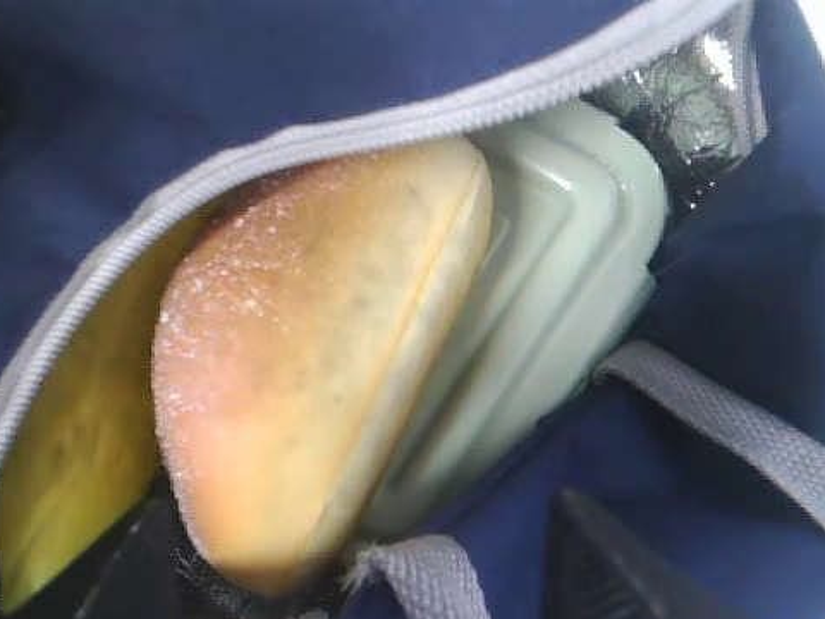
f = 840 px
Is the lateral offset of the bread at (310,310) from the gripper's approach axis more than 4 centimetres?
No.
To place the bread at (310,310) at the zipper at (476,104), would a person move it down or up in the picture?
up
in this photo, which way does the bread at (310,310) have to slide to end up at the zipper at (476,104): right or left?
right
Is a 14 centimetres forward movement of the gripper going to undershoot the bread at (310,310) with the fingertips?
No.
